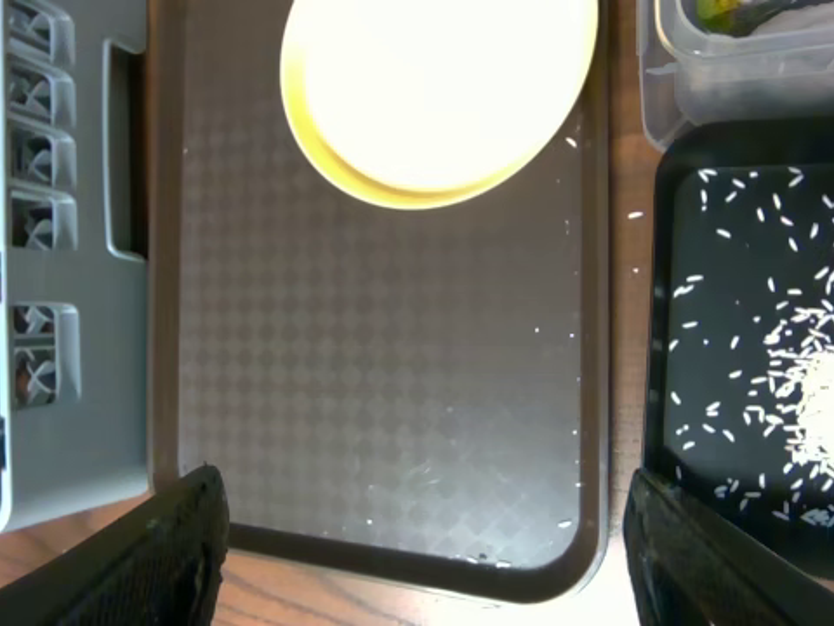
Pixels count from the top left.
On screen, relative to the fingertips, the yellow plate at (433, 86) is higher.
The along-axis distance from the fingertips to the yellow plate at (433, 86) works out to 278 mm.
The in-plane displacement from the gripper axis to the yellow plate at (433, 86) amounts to 7 mm right and 54 mm up.
